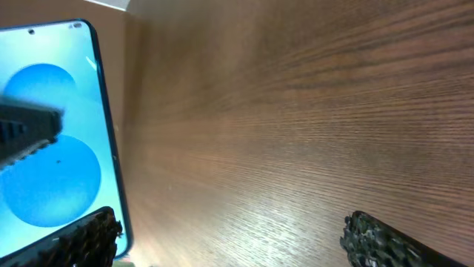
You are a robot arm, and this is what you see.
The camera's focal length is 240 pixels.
The off-center distance of the phone at 58,185 from the gripper centerline is 0.110 m to the left.
The approach depth from the fingertips to the phone at 58,185 is about 0.048 m.
